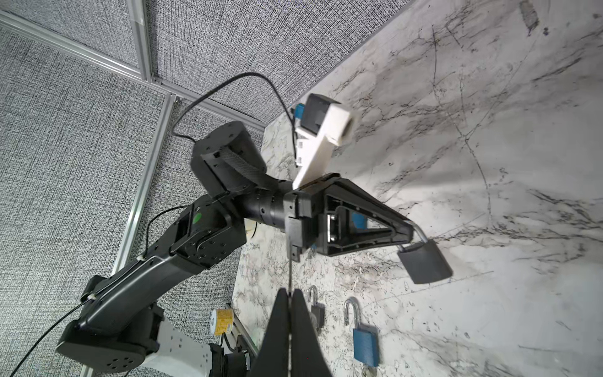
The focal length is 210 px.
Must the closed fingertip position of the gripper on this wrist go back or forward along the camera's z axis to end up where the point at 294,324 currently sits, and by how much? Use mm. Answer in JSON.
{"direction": "back", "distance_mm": 24}

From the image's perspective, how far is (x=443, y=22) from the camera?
1.037 ft

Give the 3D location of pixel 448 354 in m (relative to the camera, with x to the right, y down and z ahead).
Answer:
(0.164, 0.171, 0.221)

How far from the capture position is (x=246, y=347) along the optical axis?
593 millimetres

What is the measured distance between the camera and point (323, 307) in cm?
39.0

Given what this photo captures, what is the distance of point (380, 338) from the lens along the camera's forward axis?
0.29 m

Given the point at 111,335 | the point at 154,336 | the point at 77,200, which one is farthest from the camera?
the point at 77,200

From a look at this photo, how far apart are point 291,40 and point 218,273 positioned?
0.82m

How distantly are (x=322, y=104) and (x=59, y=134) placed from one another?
2.969ft

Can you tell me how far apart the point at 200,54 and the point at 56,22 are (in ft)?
1.42

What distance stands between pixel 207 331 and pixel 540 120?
1.03 metres

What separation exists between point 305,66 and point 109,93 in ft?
2.27

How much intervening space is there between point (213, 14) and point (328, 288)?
2.129 feet

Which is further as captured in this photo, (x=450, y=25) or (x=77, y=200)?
(x=77, y=200)

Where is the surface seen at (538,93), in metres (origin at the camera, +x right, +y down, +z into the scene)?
(0.245, -0.081, 0.209)

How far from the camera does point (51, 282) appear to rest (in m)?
0.63

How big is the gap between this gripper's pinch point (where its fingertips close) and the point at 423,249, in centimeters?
13.3

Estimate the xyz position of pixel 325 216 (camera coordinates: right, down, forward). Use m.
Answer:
(0.031, 0.032, 0.202)

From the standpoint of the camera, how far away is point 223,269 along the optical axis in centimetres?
87.0

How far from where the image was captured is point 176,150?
0.83 meters

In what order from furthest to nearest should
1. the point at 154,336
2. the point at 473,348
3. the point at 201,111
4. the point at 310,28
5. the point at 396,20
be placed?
the point at 201,111
the point at 310,28
the point at 396,20
the point at 154,336
the point at 473,348

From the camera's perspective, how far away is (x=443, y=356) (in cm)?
22.5

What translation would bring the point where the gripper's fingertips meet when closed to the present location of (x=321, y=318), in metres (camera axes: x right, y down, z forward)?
(0.053, 0.181, 0.284)

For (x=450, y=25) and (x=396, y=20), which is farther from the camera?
(x=396, y=20)

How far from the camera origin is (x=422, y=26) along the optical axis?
34.8cm

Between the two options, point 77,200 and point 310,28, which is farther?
point 77,200

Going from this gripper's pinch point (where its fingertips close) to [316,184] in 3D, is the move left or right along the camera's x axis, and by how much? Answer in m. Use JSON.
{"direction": "right", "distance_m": 0.025}
